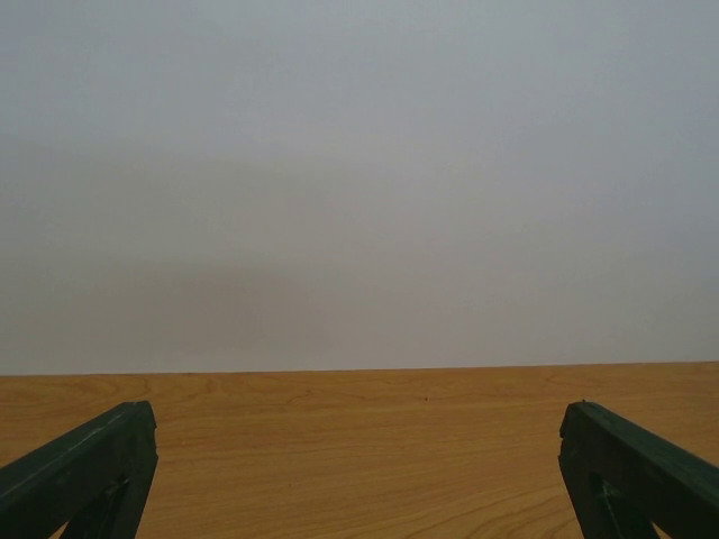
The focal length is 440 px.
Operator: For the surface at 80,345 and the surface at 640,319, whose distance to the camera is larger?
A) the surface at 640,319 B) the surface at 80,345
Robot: A)
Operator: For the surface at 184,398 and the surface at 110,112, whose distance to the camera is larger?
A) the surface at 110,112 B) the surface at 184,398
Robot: B)
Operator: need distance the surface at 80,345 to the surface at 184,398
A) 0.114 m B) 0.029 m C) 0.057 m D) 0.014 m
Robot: A)
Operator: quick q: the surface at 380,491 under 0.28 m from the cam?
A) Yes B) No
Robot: B)
